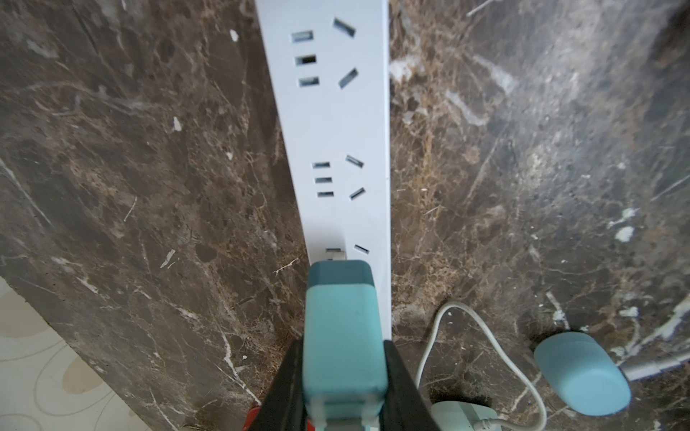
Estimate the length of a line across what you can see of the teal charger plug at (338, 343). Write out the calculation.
Real size ≈ 2.5 cm
Edge pixels: (303, 346), (382, 341)
Size in pixels = √((382 - 303)² + (346 - 341)²) = 79 px
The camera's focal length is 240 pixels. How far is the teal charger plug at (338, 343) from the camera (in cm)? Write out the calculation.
Depth = focal length · real size / size in pixels = 240 · 2.5 / 79 = 7.6 cm
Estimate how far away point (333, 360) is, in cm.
7.2
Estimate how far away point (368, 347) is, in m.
0.074
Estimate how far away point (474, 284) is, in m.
0.160
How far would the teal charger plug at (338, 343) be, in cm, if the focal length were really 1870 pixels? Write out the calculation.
Depth = focal length · real size / size in pixels = 1870 · 2.5 / 79 = 59.2 cm
